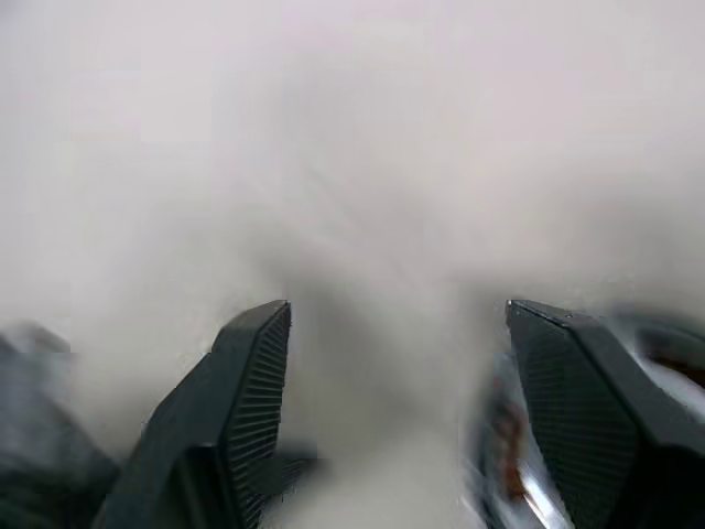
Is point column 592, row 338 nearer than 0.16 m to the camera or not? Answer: Yep
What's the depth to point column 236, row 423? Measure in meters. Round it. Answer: About 0.06 m from the camera.
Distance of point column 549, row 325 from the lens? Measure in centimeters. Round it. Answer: Roughly 8 cm.
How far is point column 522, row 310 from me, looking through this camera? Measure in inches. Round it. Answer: It's 4 in away.
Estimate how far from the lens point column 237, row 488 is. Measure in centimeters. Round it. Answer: Somewhere near 6 cm.
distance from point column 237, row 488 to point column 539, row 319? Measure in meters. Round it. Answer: It's about 0.06 m.
